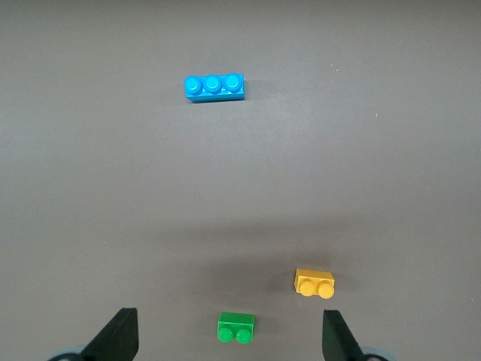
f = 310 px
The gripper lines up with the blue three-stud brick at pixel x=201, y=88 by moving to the left.
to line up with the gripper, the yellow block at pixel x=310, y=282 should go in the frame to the left.
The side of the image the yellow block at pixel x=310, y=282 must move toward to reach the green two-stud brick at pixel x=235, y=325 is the left.
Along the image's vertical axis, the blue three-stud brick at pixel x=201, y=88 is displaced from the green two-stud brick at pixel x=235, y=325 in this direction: up.
